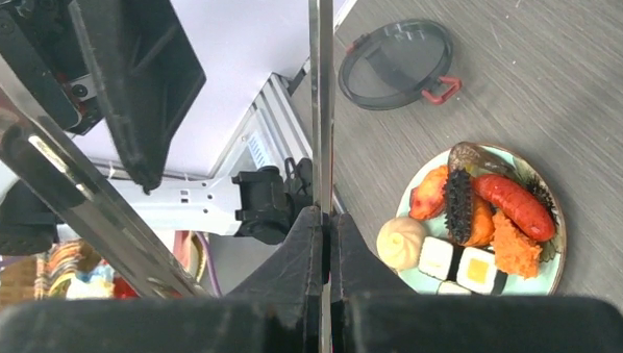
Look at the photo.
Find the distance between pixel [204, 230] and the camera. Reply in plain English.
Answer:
The distance between the camera and pixel [204, 230] comes out to 554 mm.
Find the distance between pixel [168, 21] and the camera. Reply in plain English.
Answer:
The distance between the camera and pixel [168, 21] comes out to 176 mm.
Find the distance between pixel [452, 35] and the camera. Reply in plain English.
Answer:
The distance between the camera and pixel [452, 35] comes out to 534 mm.
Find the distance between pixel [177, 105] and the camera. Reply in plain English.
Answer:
The distance between the camera and pixel [177, 105] comes out to 174 mm.
